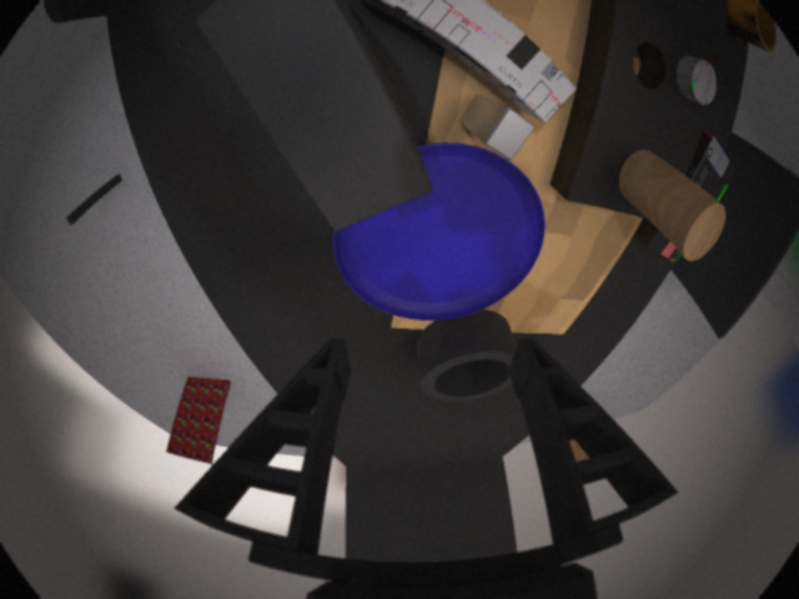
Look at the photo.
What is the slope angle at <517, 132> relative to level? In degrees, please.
0°
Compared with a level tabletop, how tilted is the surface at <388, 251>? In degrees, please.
0°
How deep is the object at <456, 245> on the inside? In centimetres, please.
1.1 cm
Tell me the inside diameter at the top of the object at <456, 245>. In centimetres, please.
14.9 cm
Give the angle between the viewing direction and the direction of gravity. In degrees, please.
46°
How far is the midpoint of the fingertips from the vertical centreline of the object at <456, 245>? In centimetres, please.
3.8 cm
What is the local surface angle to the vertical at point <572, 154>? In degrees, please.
0°
